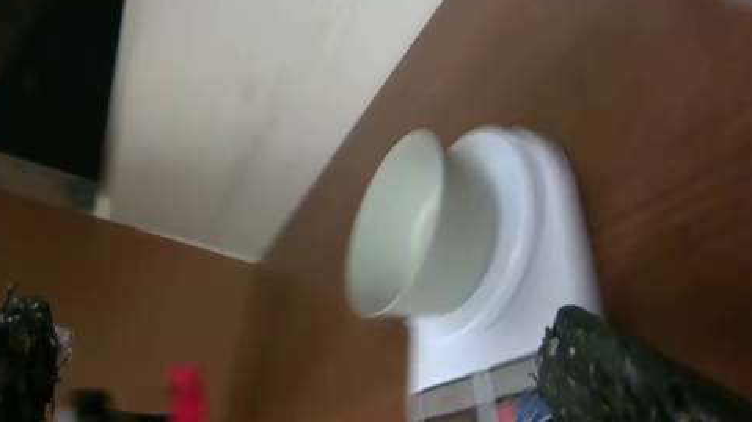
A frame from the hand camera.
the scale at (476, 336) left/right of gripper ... right
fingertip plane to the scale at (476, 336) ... 152 mm
